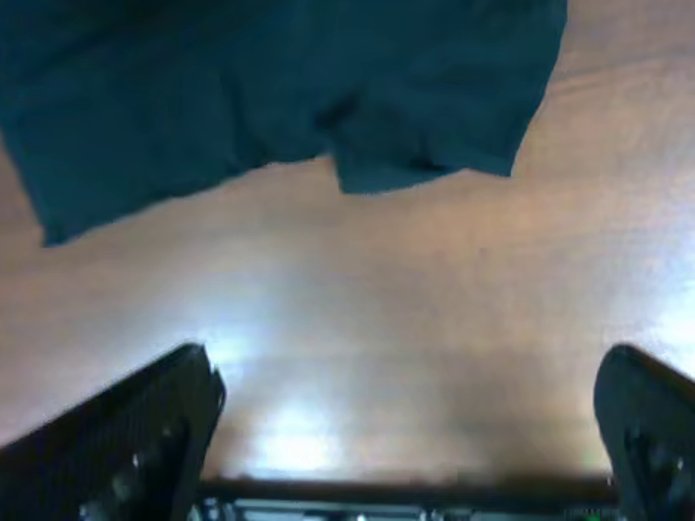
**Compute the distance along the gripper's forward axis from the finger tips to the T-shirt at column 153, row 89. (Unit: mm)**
361 millimeters ahead.

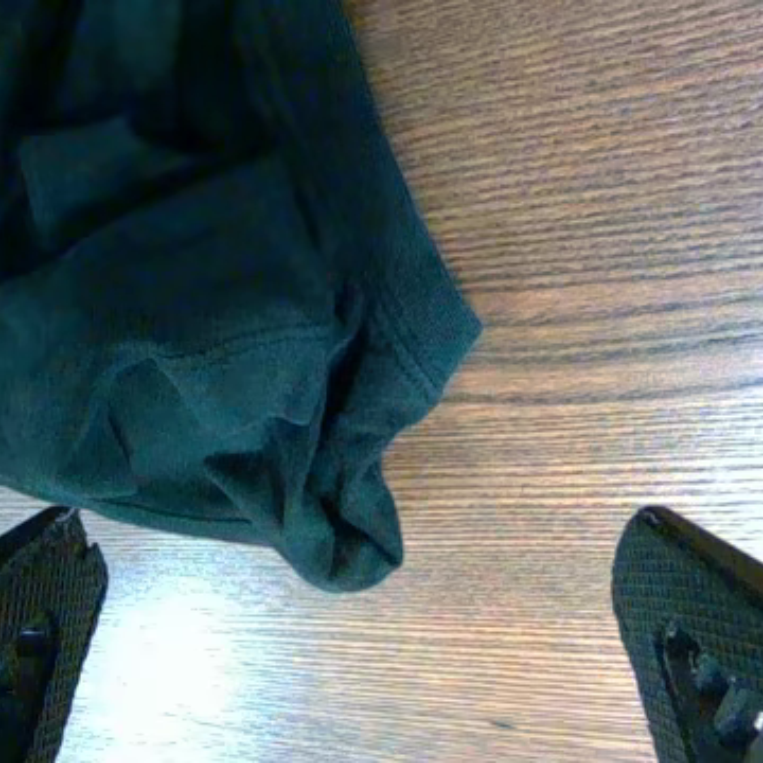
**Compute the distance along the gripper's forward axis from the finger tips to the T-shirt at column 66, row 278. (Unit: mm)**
107 millimeters ahead.

